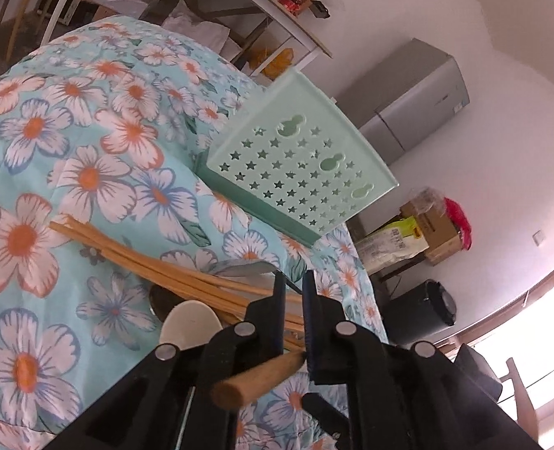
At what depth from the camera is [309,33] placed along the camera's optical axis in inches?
28.84

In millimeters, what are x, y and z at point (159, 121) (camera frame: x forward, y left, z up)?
(216, 117, 101)

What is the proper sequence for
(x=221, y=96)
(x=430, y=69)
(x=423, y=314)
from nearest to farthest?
(x=221, y=96) → (x=423, y=314) → (x=430, y=69)

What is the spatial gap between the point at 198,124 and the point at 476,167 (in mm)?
2210

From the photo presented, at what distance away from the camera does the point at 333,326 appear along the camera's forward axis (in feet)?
0.27

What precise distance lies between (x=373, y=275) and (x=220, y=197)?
179.8cm

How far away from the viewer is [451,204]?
1.47 m

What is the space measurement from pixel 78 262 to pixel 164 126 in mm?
161

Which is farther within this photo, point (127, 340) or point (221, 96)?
point (221, 96)

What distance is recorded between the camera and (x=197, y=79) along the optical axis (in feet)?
1.06

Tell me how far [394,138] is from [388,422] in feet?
7.52

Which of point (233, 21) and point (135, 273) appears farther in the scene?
point (233, 21)

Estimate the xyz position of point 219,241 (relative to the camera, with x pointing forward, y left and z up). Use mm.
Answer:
(209, 48, -14)

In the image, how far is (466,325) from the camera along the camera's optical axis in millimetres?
1335

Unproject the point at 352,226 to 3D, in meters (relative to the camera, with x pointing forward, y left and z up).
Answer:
(2.076, -0.634, -0.015)

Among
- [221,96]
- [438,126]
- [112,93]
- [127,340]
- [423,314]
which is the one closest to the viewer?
[127,340]

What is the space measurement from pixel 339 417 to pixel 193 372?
130 mm

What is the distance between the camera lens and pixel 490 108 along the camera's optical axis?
154.3 centimetres

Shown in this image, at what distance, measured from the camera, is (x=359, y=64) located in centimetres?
190.7

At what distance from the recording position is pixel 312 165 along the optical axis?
0.24m

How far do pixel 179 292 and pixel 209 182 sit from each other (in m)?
0.12

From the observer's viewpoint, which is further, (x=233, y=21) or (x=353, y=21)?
(x=353, y=21)

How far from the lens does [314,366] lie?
0.07 meters
